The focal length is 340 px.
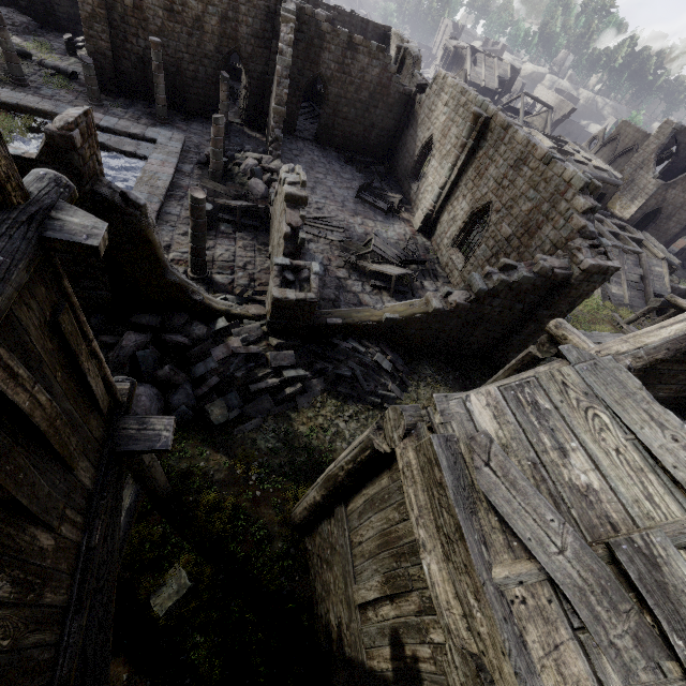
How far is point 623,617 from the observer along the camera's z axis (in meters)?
2.74

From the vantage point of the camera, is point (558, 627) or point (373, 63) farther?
point (373, 63)

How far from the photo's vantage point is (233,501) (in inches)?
315

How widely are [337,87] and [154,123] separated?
11900 mm

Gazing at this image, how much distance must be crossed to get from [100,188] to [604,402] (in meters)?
10.1

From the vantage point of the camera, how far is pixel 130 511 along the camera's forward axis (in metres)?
5.33

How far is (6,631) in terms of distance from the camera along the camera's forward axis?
2.15 metres

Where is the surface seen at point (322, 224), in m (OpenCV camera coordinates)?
(-1.11, -6.27, 18.16)

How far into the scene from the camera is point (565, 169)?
1241 centimetres

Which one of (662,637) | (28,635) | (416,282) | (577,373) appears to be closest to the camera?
(28,635)

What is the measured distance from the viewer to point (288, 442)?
951 centimetres

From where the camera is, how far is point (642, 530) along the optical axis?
2963mm

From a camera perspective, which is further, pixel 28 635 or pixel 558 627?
pixel 558 627

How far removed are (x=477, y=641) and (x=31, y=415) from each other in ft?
13.1

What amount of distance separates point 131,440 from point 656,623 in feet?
17.5

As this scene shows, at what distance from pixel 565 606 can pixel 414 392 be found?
378 inches

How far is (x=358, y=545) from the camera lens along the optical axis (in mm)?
5379

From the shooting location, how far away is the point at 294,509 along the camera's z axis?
7.81 meters

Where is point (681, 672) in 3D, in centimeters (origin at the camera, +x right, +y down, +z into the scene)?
(249, 243, 253)

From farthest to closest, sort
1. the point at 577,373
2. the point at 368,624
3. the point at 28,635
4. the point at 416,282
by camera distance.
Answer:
the point at 416,282 → the point at 368,624 → the point at 577,373 → the point at 28,635

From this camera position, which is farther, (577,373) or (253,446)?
(253,446)

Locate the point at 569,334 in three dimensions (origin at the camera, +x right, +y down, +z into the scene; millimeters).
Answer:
(4792, -170, 7250)

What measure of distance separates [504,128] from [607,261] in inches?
319
